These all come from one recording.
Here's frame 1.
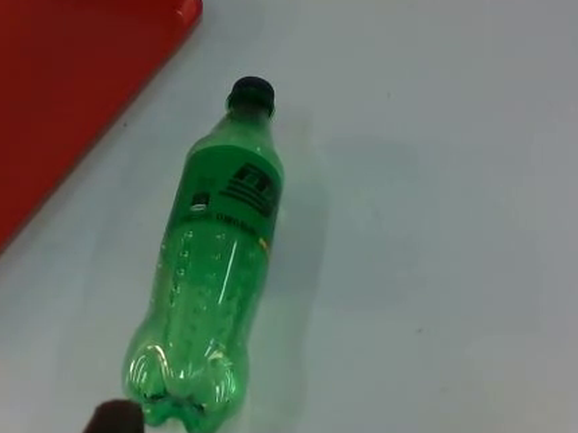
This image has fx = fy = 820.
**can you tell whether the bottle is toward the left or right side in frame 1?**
left

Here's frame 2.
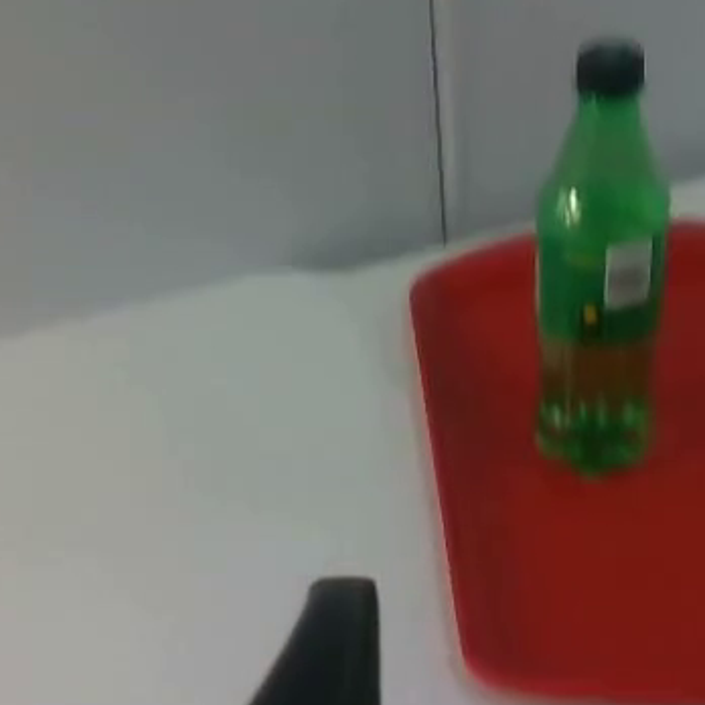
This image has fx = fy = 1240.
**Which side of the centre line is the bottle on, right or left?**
right

